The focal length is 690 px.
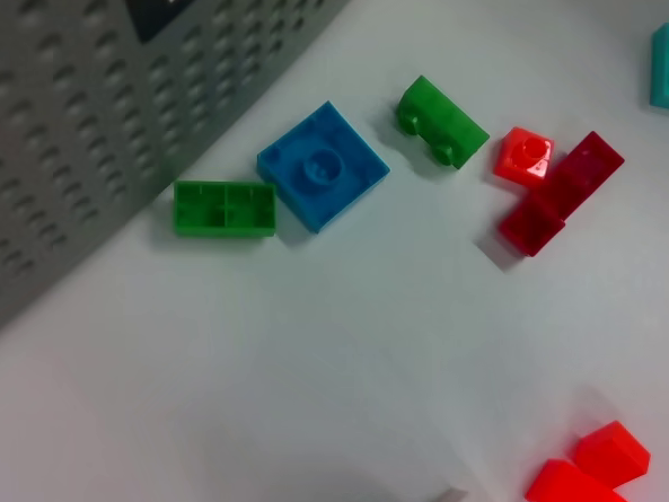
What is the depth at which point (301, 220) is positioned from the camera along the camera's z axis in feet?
0.76

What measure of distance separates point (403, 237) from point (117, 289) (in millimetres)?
96

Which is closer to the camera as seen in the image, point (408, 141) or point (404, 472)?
point (404, 472)

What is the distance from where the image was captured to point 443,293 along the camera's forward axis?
0.23m

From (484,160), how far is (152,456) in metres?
0.15

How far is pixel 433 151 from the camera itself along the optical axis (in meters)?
0.24

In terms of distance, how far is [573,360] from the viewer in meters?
0.24

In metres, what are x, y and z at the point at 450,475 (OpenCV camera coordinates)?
(0.037, 0.072, 0.219)

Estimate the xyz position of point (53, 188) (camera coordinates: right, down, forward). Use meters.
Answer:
(-0.064, -0.014, 0.157)

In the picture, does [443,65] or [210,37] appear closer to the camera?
[210,37]

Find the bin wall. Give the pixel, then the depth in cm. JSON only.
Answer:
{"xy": [71, 122], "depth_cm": 14.2}

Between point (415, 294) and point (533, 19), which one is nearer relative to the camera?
point (415, 294)

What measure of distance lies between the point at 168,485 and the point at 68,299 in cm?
6.5

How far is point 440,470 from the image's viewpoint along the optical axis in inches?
8.64

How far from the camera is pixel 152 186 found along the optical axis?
0.678ft

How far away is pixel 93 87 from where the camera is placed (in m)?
0.14

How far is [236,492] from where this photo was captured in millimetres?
209

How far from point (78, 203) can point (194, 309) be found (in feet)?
0.20
